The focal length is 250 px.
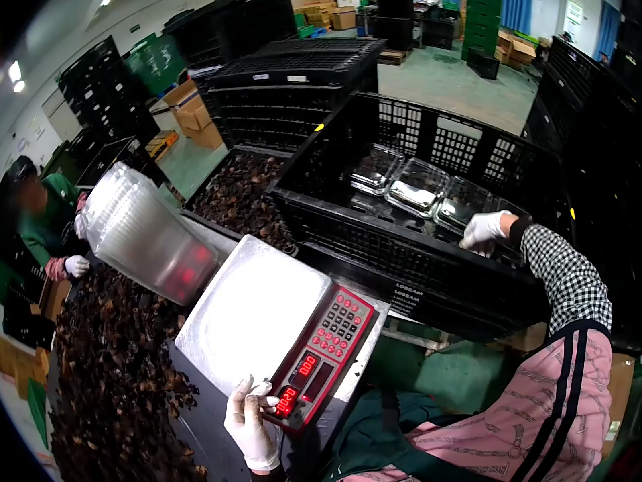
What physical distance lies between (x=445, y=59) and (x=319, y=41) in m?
3.304

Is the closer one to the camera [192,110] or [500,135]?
[500,135]

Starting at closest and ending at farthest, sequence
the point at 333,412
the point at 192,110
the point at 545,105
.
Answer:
the point at 333,412, the point at 545,105, the point at 192,110

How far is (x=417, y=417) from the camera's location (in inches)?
13.78

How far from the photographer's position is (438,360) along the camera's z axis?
40.84 inches

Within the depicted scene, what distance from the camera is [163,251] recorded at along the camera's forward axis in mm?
441

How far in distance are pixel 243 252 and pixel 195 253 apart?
0.513 feet

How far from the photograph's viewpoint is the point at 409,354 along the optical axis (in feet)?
3.576

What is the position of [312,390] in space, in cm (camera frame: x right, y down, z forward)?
(-1.9, 27.3, 39.0)

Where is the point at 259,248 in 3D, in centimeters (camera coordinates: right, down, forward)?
(-12.5, 1.6, 49.4)

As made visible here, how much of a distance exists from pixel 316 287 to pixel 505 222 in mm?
363

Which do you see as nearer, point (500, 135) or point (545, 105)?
point (500, 135)

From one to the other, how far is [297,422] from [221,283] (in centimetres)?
30.1

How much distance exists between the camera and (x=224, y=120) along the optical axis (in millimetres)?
847

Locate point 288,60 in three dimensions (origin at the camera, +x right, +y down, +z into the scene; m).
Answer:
(-0.118, -0.587, 0.641)

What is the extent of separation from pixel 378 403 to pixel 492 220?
425 mm

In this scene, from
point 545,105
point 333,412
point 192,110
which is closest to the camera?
point 333,412

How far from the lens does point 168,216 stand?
42.5 cm

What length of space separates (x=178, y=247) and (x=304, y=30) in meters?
4.562

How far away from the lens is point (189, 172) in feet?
6.628

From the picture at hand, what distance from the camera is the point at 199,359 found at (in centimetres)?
38.7

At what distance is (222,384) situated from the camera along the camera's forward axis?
0.360 meters
